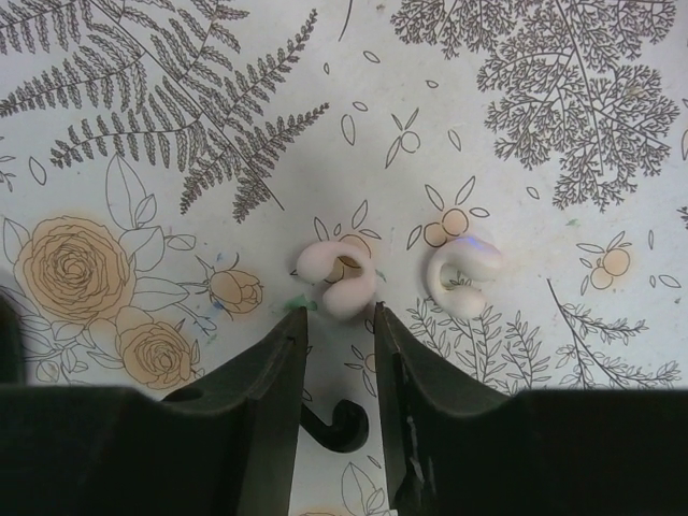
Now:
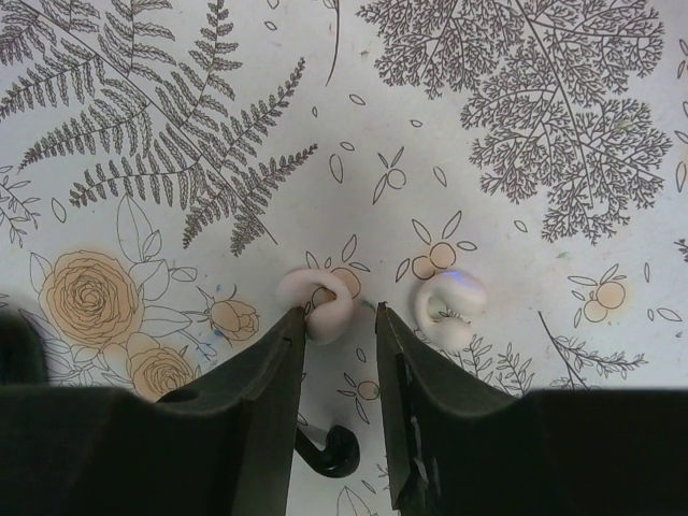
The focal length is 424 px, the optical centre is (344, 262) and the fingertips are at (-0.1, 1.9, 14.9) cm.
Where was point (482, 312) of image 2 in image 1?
[493, 280]
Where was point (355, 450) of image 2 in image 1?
[363, 424]
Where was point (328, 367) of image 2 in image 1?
[335, 339]
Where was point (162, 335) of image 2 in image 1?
[156, 309]
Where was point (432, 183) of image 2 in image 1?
[446, 147]
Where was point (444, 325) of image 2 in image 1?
[456, 293]
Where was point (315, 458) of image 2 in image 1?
[322, 433]
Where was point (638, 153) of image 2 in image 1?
[647, 120]
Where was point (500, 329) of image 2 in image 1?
[510, 297]
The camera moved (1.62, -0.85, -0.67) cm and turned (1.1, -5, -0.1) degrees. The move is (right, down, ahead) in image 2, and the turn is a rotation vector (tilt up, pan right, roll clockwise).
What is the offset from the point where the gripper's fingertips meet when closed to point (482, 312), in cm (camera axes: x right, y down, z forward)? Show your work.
In image 1: (493, 280)
Lens distortion: small
Corrected for the turn = (493, 280) rotated by (-1.1, 5, 0.1) degrees = (536, 289)
Disparity in x = 536 - 482 = 54 px
Pixels from centre = 536 - 344 = 192 px
Depth = (focal length * move right - pixels from centre * move ahead) / disparity = (424 * 1.62 - 192 * (-0.67)) / 54 = (686.88 - (-128.64)) / 54 = 815.52 / 54 = 15.1 cm
Right of the camera = (x - centre x) * depth / focal length = (482 - 344) * 15.1 / 424 = 4.9 cm
Down from the camera = (y - centre y) * depth / focal length = (312 - 262) * 15.1 / 424 = 1.8 cm
From the fingertips = (right, down, depth) - fingertips = (4.9, 1.8, 15.1) - (-0.1, 1.9, 14.9) = (5.0, -0.1, 0.2) cm
Would closing now pinch that exact spot? no
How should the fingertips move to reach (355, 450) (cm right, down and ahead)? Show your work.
In image 1: (363, 424)
Lens distortion: small
Corrected for the turn = (363, 424) rotated by (-1.1, 5, 0.1) degrees = (400, 435)
Disparity in x = 400 - 355 = 45 px
Pixels from centre = 400 - 344 = 56 px
Depth = (focal length * move right - pixels from centre * move ahead) / disparity = (424 * 1.62 - 56 * (-0.67)) / 45 = (686.88 - (-37.52)) / 45 = 724.4 / 45 = 16.1 cm
Right of the camera = (x - centre x) * depth / focal length = (355 - 344) * 16.1 / 424 = 0.4 cm
Down from the camera = (y - centre y) * depth / focal length = (450 - 262) * 16.1 / 424 = 7.1 cm
From the fingertips = (right, down, depth) - fingertips = (0.4, 7.1, 16.1) - (-0.1, 1.9, 14.9) = (0.5, 5.2, 1.2) cm
Would closing now pinch that exact spot? no
